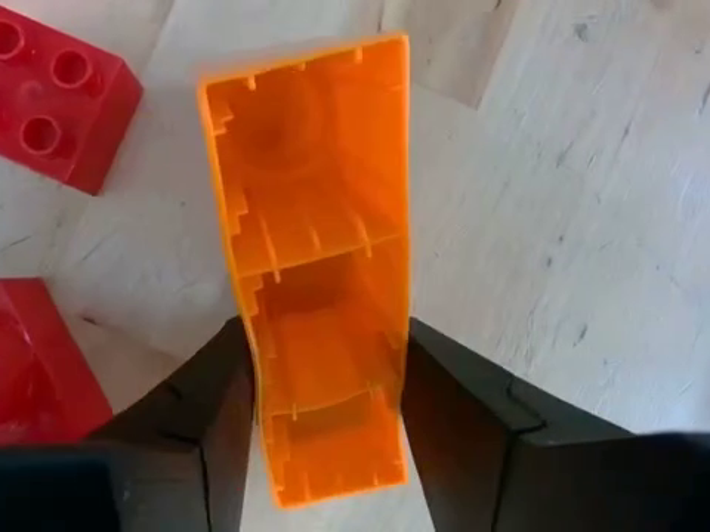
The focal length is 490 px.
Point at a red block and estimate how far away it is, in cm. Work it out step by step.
Pixel: (48, 95)
Edge pixels: (18, 161), (72, 37)
Span in pixels = sqrt((72 - 18)**2 + (161 - 37)**2) = 135 px
True span ~ 3.1 cm
Depth = focal length * true span / span in pixels = 490 * 3.1 / 135 = 11.3 cm
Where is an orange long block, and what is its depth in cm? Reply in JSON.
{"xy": [330, 356], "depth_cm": 10.1}
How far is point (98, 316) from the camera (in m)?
0.125
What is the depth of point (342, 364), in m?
0.099
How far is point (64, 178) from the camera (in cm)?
10.9
